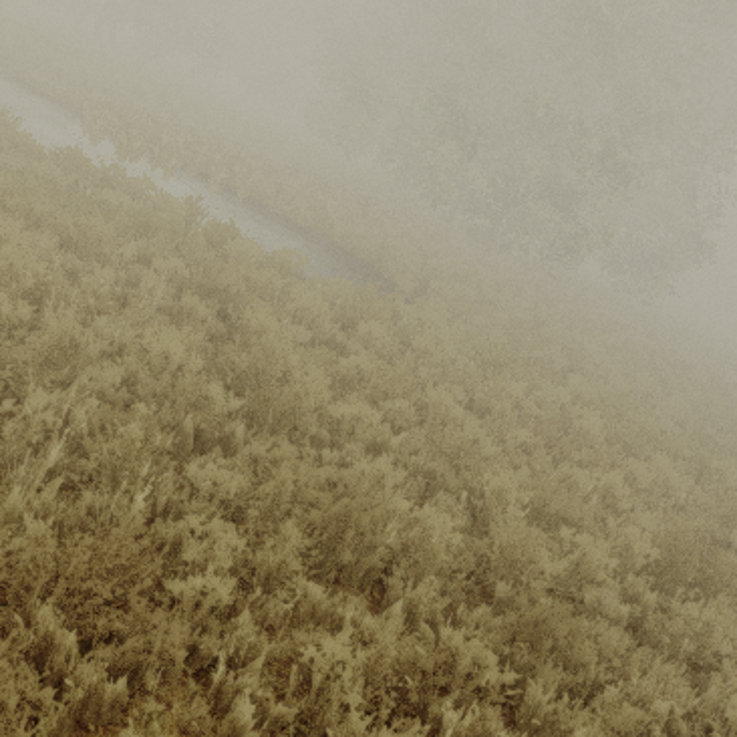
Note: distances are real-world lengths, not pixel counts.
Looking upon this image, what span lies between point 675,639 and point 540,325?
10.7m

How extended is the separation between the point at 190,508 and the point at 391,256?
1238 cm

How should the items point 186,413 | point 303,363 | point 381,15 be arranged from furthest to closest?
point 381,15 > point 303,363 > point 186,413

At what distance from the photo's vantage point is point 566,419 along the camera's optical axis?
10.3 m

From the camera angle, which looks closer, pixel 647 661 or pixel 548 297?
pixel 647 661

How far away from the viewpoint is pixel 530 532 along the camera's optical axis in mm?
5261

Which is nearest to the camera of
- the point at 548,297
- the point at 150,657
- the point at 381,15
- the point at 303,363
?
the point at 150,657

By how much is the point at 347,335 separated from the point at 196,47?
3412 cm

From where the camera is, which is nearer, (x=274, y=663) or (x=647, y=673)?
(x=274, y=663)

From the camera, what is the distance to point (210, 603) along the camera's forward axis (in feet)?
12.5

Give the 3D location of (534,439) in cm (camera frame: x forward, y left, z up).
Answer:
(859, -226, -96)

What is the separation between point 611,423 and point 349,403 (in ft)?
19.8

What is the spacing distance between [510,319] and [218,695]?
1275 cm

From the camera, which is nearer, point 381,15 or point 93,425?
point 93,425

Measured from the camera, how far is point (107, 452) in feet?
14.9

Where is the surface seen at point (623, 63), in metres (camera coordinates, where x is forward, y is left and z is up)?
(22.21, -9.00, 10.74)

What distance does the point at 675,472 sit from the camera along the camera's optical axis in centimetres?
978

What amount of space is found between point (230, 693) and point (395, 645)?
0.97 m

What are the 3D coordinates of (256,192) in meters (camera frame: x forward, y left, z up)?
(17.95, 3.03, 4.88)

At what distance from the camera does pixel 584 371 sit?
1416cm

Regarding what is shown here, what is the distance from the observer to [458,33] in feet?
78.8

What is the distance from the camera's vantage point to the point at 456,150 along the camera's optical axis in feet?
79.6
